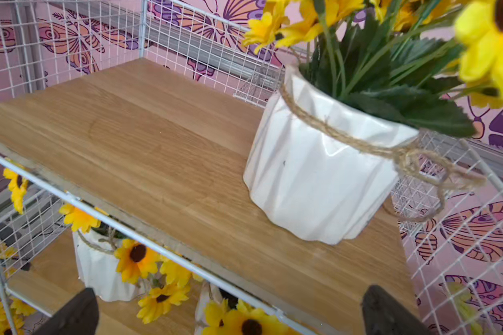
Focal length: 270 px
how far ahead of the gripper tips is the sunflower pot located at (321, 188) along its axis Around 0.058 meters to go.
In the picture from the camera on the wrist, what's the up/down difference between the sunflower pot located at (321, 188) and the gripper's direction line? That's 0.007 meters up, gripper frame.
How far should the hand move laterally to line up with the sunflower pot located at (321, 188)? My estimate is 0.047 meters to the right.
